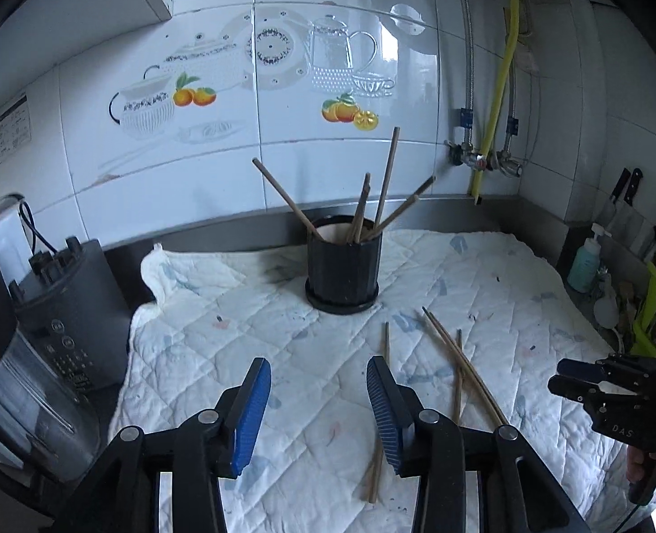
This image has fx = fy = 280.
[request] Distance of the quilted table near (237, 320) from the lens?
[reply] 376 millimetres.
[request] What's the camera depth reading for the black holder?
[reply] 360 millimetres.
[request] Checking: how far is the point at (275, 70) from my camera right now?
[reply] 337 millimetres.
